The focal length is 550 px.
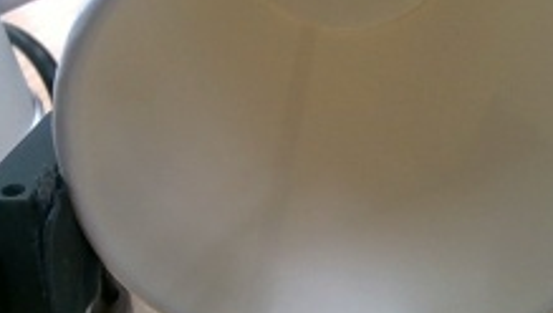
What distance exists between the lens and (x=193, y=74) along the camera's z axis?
0.094 metres

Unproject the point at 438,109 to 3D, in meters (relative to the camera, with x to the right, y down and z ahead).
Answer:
(0.028, -0.008, 0.097)

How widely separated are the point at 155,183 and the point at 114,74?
1.9cm

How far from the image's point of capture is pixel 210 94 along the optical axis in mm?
97

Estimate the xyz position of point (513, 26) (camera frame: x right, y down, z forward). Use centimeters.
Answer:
(3.5, -1.9, 8.2)

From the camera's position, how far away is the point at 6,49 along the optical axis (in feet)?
0.524

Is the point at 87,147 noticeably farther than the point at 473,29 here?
No

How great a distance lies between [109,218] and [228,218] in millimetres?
22

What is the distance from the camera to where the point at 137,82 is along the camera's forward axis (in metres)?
0.080

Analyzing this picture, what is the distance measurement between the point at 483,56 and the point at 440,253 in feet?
0.107

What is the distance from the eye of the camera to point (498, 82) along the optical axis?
8.7 cm

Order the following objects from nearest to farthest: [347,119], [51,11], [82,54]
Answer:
[82,54] < [347,119] < [51,11]

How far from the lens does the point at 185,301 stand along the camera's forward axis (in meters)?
0.084

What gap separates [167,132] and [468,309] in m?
0.052

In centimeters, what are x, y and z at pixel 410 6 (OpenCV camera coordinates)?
(2.9, -3.3, 11.9)

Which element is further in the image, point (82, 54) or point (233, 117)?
point (233, 117)

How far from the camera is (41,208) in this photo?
0.070 meters

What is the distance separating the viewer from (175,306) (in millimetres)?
83

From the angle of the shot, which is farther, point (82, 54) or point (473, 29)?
point (473, 29)

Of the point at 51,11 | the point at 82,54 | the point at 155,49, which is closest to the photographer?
the point at 82,54

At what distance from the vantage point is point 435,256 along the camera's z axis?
0.086 meters

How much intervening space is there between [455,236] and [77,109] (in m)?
0.058

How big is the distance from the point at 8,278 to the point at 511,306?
0.067m
